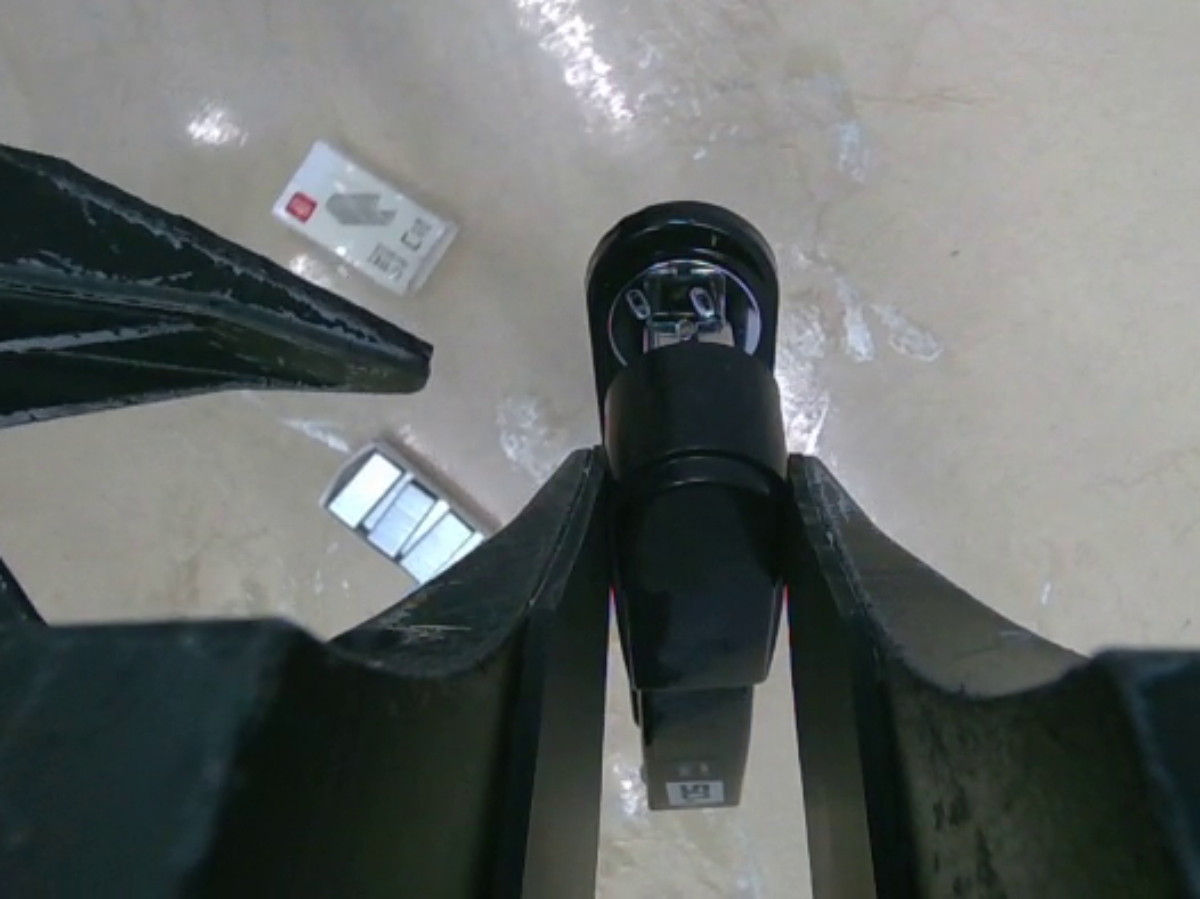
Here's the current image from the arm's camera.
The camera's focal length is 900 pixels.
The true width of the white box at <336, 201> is 0.030 m.
